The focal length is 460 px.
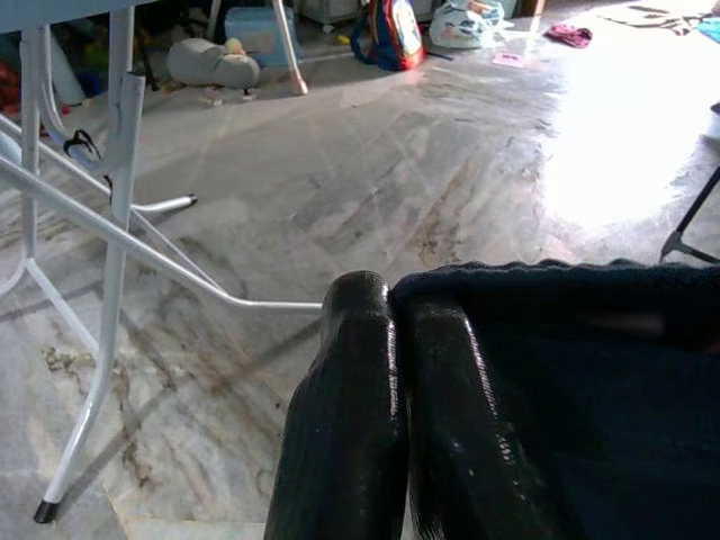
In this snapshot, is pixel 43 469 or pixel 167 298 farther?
pixel 167 298

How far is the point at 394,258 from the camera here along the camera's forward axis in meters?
1.167

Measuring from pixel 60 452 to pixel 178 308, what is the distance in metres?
0.349

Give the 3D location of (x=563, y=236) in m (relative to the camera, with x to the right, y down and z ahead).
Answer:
(0.534, -0.090, 1.255)

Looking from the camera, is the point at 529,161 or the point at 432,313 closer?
the point at 432,313

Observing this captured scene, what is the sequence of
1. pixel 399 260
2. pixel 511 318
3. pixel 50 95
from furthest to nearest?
pixel 399 260, pixel 50 95, pixel 511 318

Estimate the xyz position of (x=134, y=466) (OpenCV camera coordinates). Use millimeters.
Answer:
(-411, 347, 805)

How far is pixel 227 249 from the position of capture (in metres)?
1.174

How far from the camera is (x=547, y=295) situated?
0.085 meters

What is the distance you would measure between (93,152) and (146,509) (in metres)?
0.591

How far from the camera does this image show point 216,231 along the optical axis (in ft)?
4.004

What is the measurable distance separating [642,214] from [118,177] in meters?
1.352

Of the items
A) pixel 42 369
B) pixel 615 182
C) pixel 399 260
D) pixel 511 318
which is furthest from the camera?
pixel 615 182

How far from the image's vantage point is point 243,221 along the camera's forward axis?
1.252m

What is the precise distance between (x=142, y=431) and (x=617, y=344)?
0.934 m

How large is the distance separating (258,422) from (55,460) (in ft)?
1.162

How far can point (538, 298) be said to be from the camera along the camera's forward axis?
86 mm

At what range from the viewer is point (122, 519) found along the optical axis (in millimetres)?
749

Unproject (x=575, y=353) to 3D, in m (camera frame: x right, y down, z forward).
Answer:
(0.042, 0.017, 0.092)

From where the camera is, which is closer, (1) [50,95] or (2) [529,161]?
(1) [50,95]

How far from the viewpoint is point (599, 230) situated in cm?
128.3

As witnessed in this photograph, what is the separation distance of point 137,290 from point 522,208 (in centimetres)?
104.6

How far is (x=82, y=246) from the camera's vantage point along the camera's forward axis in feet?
3.853
